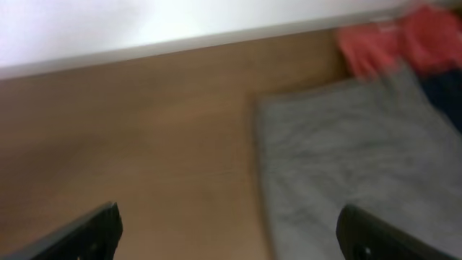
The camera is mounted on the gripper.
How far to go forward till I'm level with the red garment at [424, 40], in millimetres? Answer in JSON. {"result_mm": 323}
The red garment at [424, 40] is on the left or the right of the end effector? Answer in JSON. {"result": "right"}
